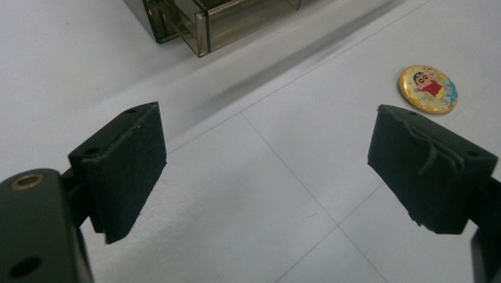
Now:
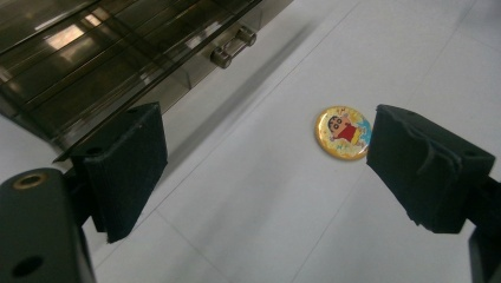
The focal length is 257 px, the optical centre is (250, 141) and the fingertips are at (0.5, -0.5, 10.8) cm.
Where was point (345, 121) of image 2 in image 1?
[430, 78]
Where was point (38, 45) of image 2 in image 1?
out of view
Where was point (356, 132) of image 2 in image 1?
[441, 90]
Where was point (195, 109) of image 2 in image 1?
[285, 42]
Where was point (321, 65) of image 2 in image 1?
[409, 31]
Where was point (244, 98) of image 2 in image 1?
[331, 43]
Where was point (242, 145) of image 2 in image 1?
[326, 80]
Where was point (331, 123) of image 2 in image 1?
[416, 77]
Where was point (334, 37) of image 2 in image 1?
[424, 11]
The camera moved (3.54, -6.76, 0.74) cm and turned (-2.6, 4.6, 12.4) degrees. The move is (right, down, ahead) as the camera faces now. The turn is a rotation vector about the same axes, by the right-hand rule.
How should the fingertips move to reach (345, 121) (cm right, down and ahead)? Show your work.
In image 1: (430, 78)
Lens distortion: small
Without the rotation = (430, 78) rotated by (2.6, -4.6, -12.4) degrees = (385, 35)
Parallax in y = 35 - 121 = -86 px
Pixels from centre = 35 - 141 = -106 px
Depth = (focal length × move down - pixels from centre × move ahead) / parallax = (257 × (-6.76) - (-106) × 0.74) / (-86) = (-1737.32 - (-78.44)) / (-86) = -1658.88 / (-86) = 19.3 cm
Right of the camera = (x - centre x) × depth / focal length = (345 - 250) × 19.3 / 257 = 7.1 cm
Down from the camera = (y - centre y) × depth / focal length = (121 - 141) × 19.3 / 257 = -1.5 cm
From the fingertips = (right, down, depth) - fingertips = (7.1, -1.5, 19.3) - (0.5, -0.5, 10.8) = (6.6, -1.0, 8.5) cm
If I closed now, would that point be between the fingertips? no
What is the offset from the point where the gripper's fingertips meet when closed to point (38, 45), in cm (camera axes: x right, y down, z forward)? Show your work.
In image 1: out of view, so can't triangulate
Depth by eye ≈ 21.8 cm
Right of the camera ≈ -18.2 cm
Down from the camera ≈ -8.3 cm
From the fingertips = (right, down, depth) - fingertips = (-18.2, -8.3, 21.8) - (0.5, -0.5, 10.8) = (-18.7, -7.8, 11.0) cm
If I closed now, would that point be between the fingertips? no
